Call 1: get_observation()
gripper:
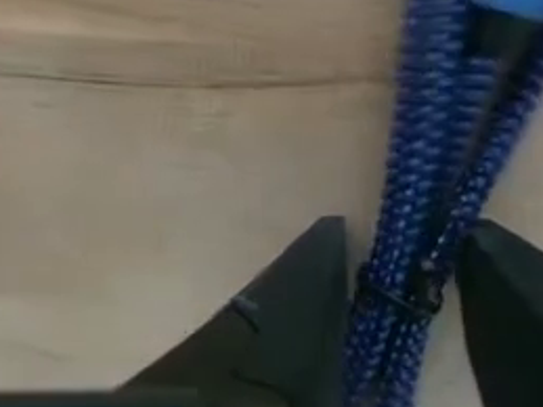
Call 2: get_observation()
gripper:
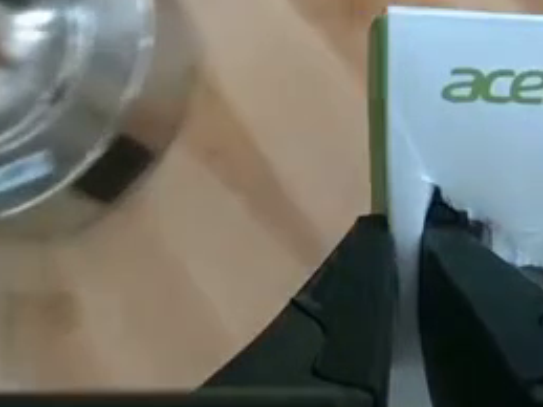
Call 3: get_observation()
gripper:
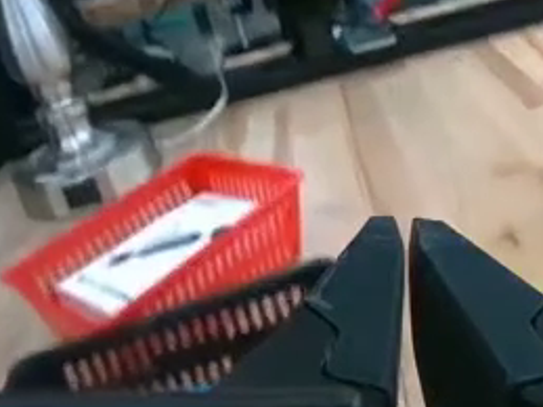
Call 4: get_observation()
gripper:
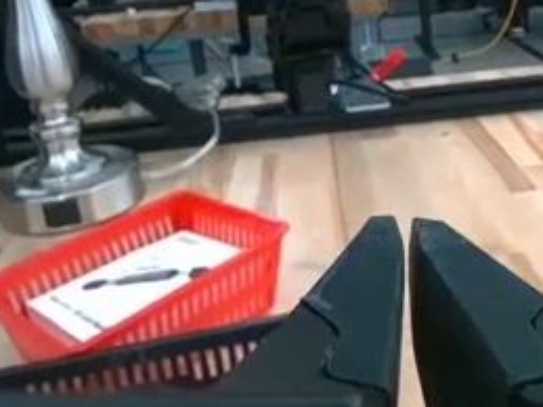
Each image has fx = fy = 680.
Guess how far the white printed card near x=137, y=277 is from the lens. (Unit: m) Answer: roughly 0.44 meters
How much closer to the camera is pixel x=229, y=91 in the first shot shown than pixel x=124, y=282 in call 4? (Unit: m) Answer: 0.33 meters
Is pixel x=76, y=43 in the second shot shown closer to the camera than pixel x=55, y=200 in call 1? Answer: no
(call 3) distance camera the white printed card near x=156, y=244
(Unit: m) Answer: roughly 0.44 meters
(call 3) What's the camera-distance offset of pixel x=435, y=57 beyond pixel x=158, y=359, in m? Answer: roughly 0.34 meters
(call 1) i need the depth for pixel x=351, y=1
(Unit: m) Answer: roughly 0.09 meters
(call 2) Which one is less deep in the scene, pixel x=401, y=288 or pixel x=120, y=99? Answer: pixel x=401, y=288
